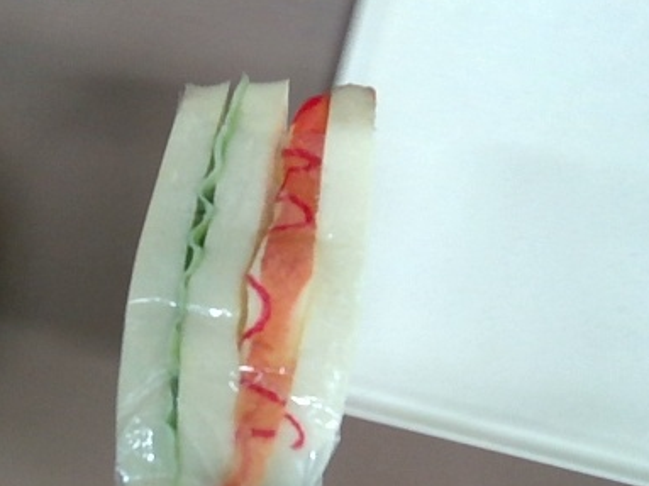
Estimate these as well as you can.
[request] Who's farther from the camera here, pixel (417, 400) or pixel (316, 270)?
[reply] pixel (417, 400)
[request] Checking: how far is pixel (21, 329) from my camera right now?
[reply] around 36.5 centimeters
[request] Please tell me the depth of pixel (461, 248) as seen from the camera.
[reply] around 35.0 centimeters
